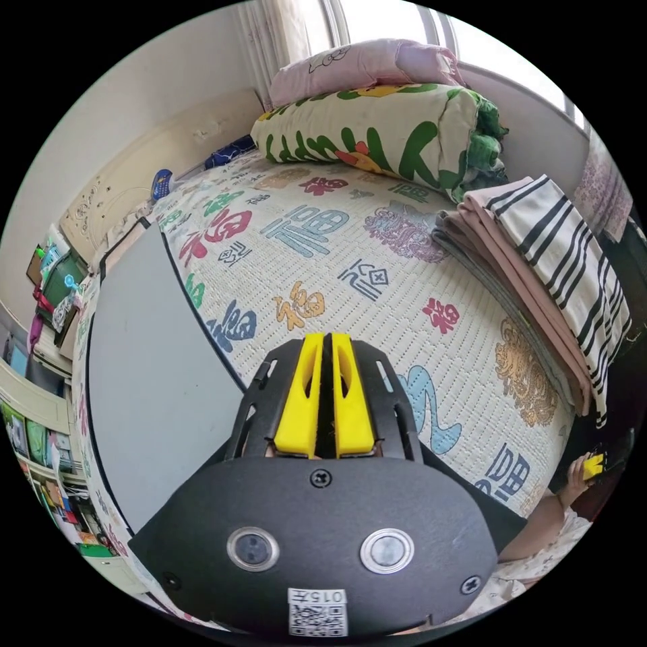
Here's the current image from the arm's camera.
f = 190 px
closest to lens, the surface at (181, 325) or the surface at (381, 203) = the surface at (181, 325)
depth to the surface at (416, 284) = 471 millimetres
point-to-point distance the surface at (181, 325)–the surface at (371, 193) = 930 millimetres
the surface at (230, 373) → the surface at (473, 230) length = 731 millimetres
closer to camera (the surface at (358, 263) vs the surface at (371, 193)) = the surface at (358, 263)
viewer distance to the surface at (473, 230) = 388 millimetres
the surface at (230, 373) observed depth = 400 millimetres
